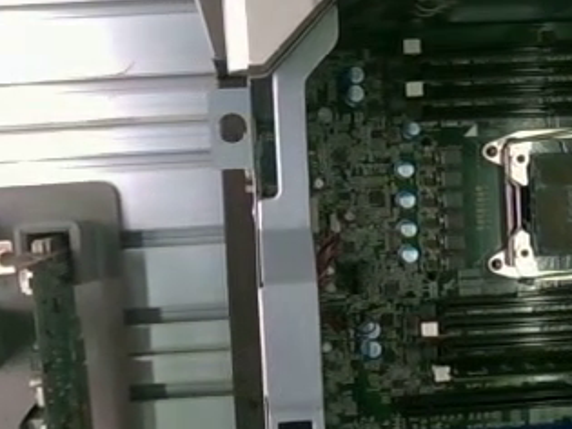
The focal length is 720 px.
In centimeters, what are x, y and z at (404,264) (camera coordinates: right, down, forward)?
(5.8, 2.5, 35.4)

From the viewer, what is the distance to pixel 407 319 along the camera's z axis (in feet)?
1.15

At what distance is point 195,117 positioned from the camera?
1.215 ft

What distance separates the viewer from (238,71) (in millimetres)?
214

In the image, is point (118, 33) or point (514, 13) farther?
point (118, 33)

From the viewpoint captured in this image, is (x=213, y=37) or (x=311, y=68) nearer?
(x=311, y=68)

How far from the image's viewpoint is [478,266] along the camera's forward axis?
0.35 meters

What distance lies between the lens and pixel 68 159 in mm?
369

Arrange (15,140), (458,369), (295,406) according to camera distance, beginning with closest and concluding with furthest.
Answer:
(295,406) < (458,369) < (15,140)

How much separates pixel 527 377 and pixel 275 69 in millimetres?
223

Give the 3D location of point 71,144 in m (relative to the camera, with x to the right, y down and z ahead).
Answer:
(-0.110, -0.036, 0.369)

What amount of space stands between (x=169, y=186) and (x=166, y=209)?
12 millimetres

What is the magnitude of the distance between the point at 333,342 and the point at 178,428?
95 mm

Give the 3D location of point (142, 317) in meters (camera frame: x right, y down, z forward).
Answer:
(-0.074, 0.053, 0.370)

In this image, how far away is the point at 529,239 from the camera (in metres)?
0.35

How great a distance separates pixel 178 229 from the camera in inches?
14.57

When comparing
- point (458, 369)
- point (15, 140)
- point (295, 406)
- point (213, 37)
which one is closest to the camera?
point (295, 406)

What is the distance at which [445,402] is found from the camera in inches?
13.91

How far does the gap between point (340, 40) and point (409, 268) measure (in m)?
0.12

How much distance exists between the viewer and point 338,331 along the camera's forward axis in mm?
352

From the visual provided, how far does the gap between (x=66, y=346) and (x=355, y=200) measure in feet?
0.50

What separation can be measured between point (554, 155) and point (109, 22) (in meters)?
0.23

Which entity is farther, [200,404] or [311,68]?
[200,404]
